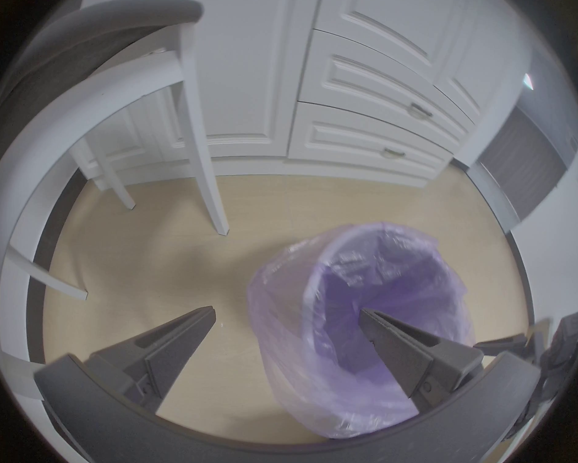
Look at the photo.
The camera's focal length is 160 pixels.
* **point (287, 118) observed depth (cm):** 36.8
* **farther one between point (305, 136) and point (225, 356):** point (305, 136)
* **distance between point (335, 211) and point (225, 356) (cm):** 49.6
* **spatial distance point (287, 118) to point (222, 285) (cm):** 45.4
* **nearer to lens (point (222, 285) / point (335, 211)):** point (222, 285)
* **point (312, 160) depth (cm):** 51.5
